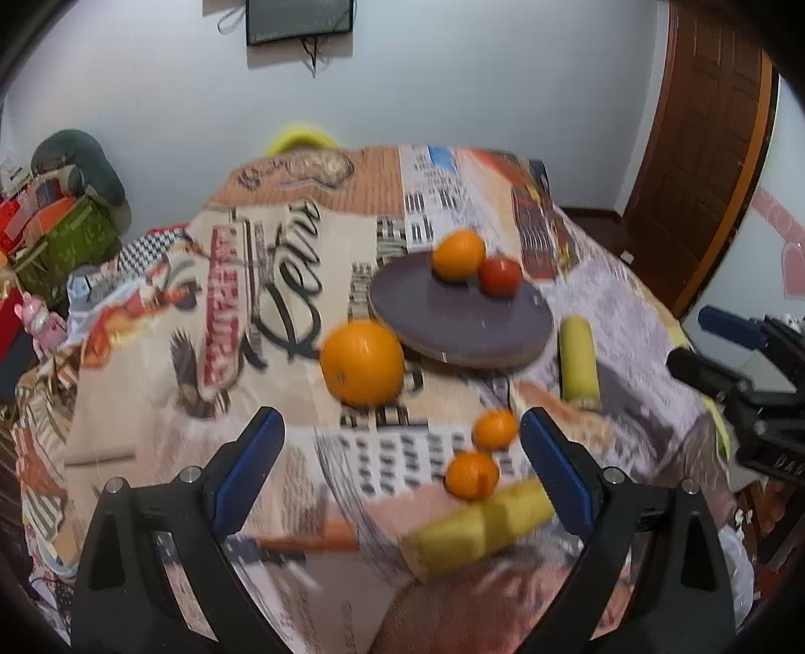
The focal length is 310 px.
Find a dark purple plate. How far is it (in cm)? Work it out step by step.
Position in the image: (451, 323)
Opposite edges: (370, 286), (547, 340)
Size in pixels = sqrt((547 - 370)^2 + (340 - 286)^2) = 185 px
Actual size: about 18.3 cm
Distance from the camera = focal length * actual size / size in pixels = 310 * 18.3 / 185 = 30.7 cm
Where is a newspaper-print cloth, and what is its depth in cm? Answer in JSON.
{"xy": [219, 334], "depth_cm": 27.2}
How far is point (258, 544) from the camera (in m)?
0.152
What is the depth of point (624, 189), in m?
1.641
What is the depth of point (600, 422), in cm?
20.3
